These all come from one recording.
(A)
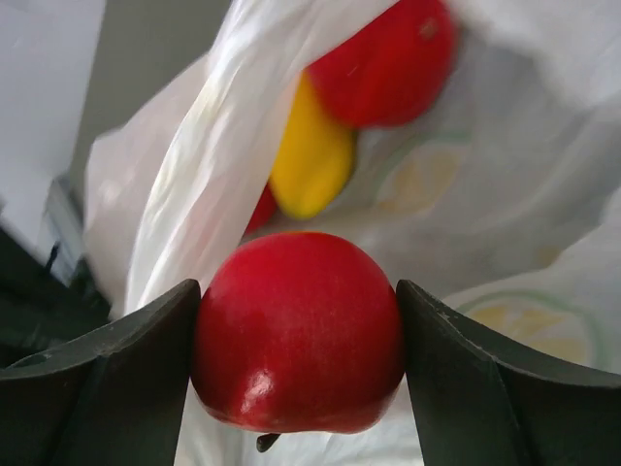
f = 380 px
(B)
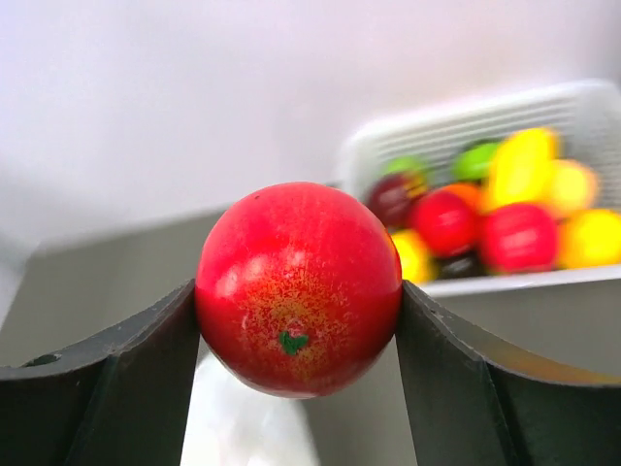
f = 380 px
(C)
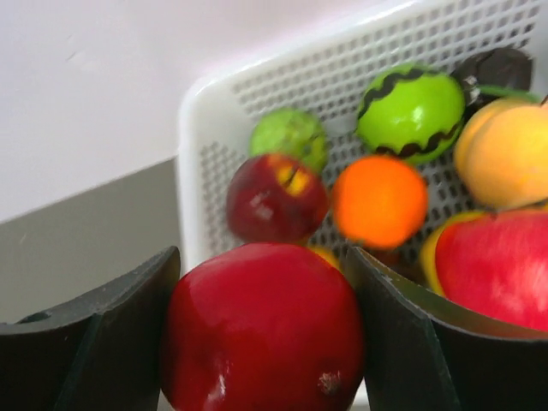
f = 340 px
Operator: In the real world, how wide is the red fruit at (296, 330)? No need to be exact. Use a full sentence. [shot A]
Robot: Measured across, the red fruit at (296, 330) comes to 0.06 m.
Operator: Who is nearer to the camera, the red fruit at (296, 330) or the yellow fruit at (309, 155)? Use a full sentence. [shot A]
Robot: The nearer to the camera, of the red fruit at (296, 330) and the yellow fruit at (309, 155), is the red fruit.
